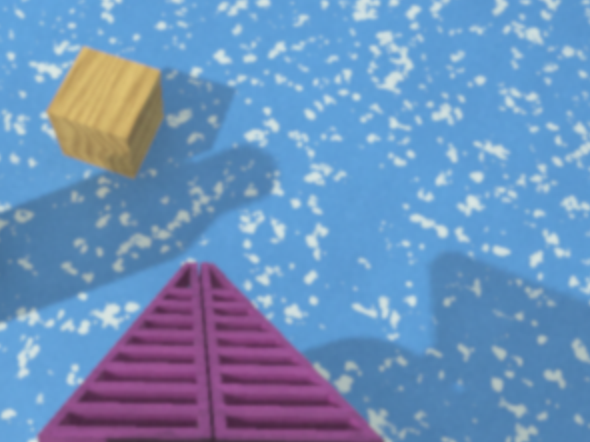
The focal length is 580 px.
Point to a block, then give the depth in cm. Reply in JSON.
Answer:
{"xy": [107, 111], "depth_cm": 25.3}

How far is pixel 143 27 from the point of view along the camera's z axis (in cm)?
32.4

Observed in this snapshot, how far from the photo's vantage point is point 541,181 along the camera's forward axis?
0.325 metres

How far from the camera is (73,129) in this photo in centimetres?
25.5

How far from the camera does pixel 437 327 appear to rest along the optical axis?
0.283 meters

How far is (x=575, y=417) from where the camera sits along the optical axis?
278 mm
